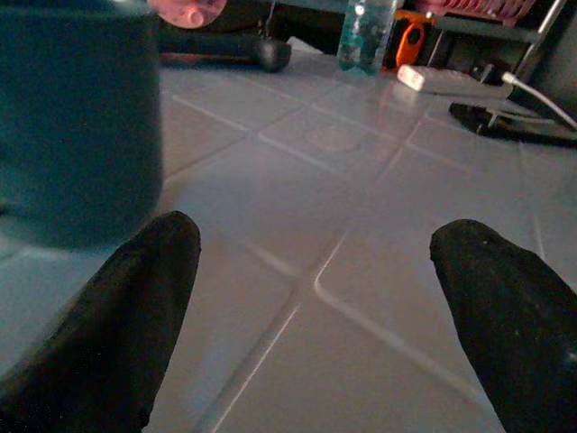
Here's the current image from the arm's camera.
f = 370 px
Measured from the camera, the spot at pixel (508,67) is 562 millimetres away.
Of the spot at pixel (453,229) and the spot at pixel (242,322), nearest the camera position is the spot at pixel (453,229).
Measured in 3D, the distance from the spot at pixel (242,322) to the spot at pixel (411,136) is 251 millimetres.
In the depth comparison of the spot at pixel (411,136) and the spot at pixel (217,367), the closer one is the spot at pixel (217,367).
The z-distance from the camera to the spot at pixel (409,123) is 353 millimetres.
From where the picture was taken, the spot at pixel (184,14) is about 459 millimetres away.
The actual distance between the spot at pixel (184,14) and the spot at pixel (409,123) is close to 314 millimetres.
